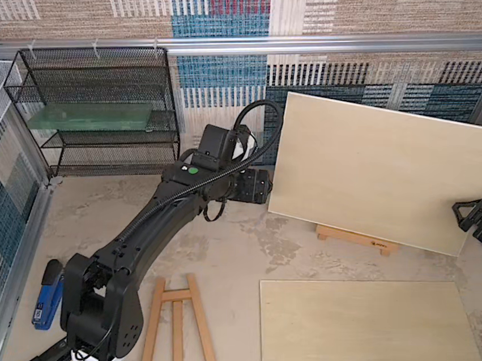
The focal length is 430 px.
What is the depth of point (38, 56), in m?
0.942
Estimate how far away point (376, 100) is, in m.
1.112
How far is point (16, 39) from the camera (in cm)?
95.1
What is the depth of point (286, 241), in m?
1.075
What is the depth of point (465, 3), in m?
0.911
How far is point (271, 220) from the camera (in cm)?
112.2
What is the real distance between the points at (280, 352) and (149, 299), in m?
0.312
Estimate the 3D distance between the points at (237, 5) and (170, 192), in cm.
49.4
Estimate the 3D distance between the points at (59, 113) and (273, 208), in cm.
55.9
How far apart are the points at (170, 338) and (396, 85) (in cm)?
82.0
